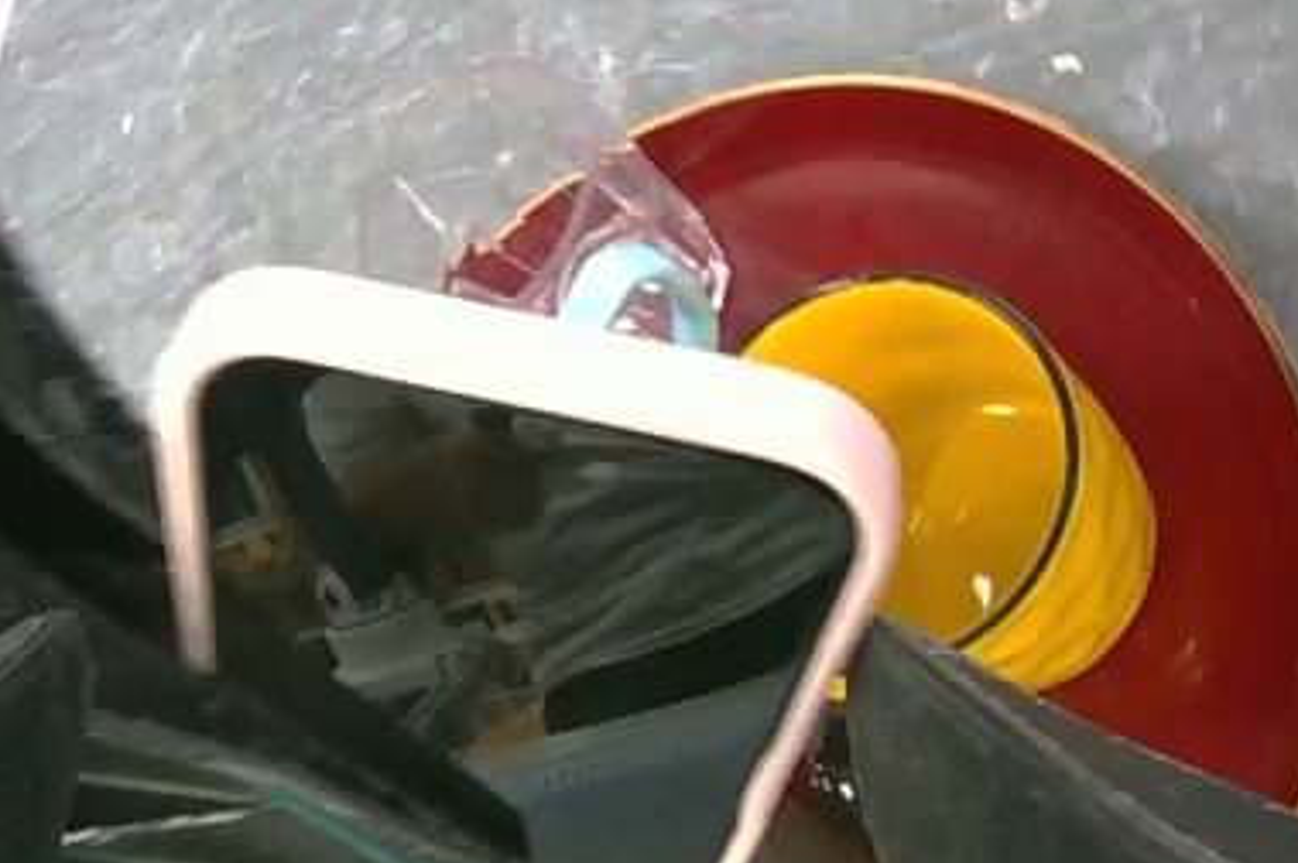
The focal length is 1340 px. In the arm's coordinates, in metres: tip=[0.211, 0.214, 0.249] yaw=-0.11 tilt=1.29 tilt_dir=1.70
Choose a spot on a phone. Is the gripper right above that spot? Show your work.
Phone: pixel (525, 635)
Going straight down, the gripper lands at: (537, 668)
Gap right in the picture ~ -0.001 m
Gap up in the picture ~ 0.004 m
Picture right, in the arm's axes = (cos(yaw), sin(yaw)) = (cos(-0.11), sin(-0.11)) = (0.994, -0.110)
Picture up, in the arm's axes = (-sin(yaw), cos(yaw)) = (0.110, 0.994)
Move = gap right * picture right + gap up * picture up = -0.001 * (0.994, -0.110) + 0.004 * (0.110, 0.994) = (-0.001, 0.004) m
New position = tip + move = (0.211, 0.214) + (-0.001, 0.004) = (0.210, 0.218) m
Distance to move = sqrt((-0.001)**2 + 0.004**2) = 0.004 m
Lined up (within 0.02 m)? 0.004 < 0.02, so yes
